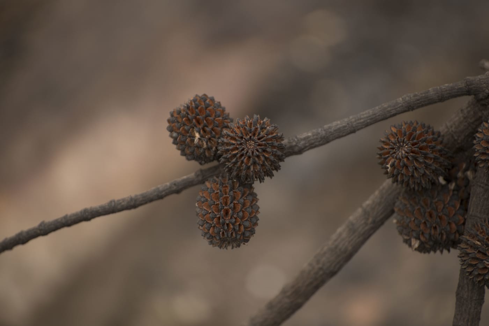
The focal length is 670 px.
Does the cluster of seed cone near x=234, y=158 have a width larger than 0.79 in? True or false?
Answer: true
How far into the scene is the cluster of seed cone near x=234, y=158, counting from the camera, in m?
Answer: 0.215 m
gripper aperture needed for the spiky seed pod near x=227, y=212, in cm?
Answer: 2.0 cm
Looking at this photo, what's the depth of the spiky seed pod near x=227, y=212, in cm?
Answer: 21.7 cm
